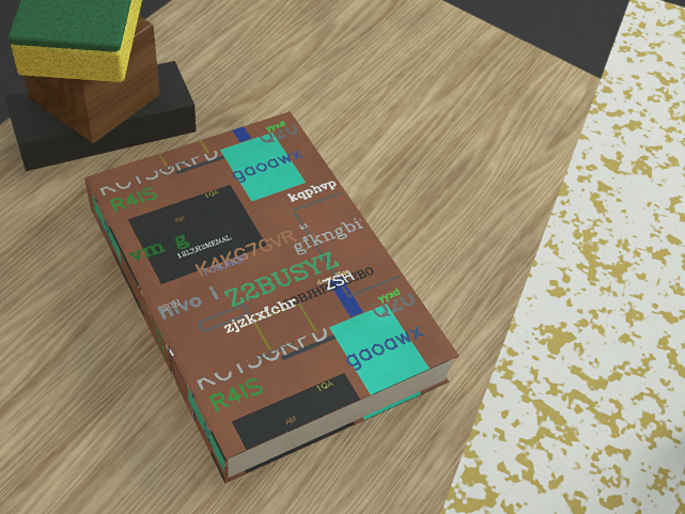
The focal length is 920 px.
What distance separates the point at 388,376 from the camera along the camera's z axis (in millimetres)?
520

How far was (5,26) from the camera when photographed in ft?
6.128

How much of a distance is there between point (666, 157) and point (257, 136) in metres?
0.303

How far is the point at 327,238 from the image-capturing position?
1.887 ft

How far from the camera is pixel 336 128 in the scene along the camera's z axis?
677 mm

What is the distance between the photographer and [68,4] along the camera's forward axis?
1.809 feet

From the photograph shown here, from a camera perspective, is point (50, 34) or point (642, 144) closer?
point (50, 34)

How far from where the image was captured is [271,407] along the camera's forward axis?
0.502 meters

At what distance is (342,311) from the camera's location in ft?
1.784

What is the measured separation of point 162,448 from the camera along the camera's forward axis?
20.28 inches

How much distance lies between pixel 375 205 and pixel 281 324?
13.9 cm

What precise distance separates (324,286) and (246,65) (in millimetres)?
235

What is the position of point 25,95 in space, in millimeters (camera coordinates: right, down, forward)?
(-219, -112, 633)

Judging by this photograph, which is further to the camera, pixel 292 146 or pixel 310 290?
pixel 292 146

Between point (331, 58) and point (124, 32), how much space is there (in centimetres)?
21.1

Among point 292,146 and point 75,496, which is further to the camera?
point 292,146

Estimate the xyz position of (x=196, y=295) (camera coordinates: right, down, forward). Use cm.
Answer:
(-8.6, 2.3, 54.1)
